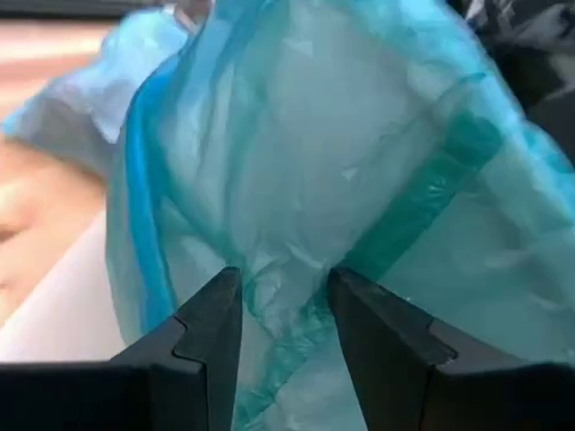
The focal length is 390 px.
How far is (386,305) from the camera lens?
82mm

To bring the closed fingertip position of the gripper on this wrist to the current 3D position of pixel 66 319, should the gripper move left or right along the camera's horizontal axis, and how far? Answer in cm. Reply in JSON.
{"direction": "left", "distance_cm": 17.5}

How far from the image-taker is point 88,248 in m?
0.34

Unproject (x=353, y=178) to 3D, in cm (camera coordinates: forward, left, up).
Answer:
(11.3, -1.9, 1.0)

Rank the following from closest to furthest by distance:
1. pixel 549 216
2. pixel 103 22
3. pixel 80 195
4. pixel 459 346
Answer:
pixel 459 346 → pixel 549 216 → pixel 80 195 → pixel 103 22

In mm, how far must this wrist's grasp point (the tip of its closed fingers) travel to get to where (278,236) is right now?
20

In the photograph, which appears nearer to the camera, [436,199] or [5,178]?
[436,199]

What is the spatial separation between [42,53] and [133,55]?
5.74 inches

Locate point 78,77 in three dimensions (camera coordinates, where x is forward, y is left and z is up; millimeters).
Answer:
(339, 190, 126)

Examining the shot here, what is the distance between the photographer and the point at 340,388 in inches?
4.98

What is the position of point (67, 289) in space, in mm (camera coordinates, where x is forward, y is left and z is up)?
(303, 181, -61)

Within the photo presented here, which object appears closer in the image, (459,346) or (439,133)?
(459,346)

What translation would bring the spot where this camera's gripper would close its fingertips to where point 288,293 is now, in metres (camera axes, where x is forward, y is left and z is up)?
(0.013, 0.001, -0.004)

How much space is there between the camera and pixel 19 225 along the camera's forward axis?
0.30m

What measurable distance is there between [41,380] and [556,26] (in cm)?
37.8

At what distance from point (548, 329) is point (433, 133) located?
62mm

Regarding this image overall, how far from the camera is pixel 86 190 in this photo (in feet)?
1.22

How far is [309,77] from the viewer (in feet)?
0.38

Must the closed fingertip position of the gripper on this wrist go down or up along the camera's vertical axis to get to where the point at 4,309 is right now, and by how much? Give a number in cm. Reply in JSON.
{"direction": "down", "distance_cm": 4.7}

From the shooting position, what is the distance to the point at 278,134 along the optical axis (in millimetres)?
119

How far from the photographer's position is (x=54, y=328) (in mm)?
279

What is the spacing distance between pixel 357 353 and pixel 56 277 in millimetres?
297

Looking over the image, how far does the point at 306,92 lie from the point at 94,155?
1.039 feet

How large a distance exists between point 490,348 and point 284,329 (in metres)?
0.07

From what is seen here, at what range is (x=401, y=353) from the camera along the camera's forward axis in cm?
6.8

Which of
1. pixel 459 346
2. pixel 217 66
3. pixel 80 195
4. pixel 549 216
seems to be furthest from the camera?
pixel 80 195
